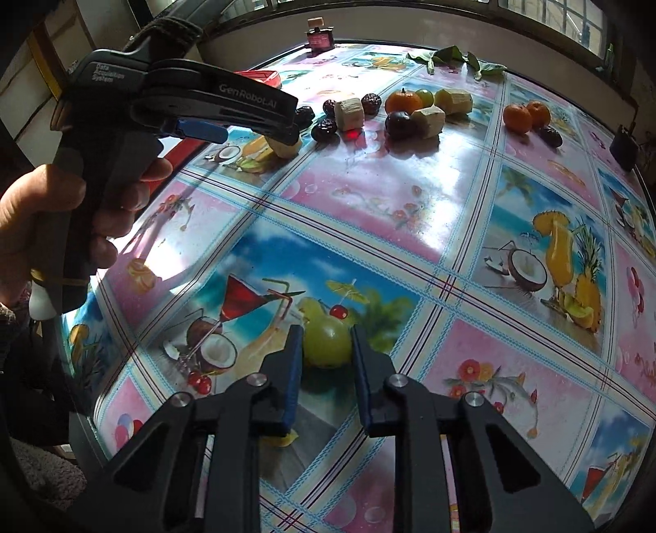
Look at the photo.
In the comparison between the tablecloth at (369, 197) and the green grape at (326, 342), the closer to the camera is the green grape.
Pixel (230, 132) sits 26 cm from the camera.
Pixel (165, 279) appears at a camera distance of 17 cm.
